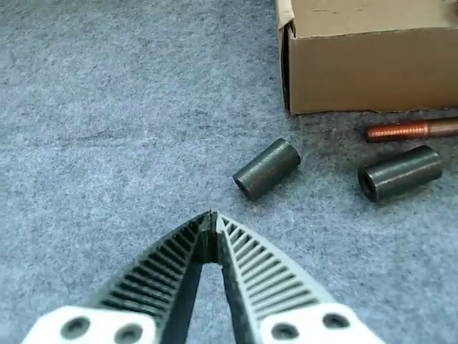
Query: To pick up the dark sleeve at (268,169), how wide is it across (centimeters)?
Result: 1.7
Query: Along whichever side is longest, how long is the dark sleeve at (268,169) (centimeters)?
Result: 3.5
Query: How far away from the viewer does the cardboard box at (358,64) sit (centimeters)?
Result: 14.6
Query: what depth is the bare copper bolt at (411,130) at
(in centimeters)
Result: 16.7
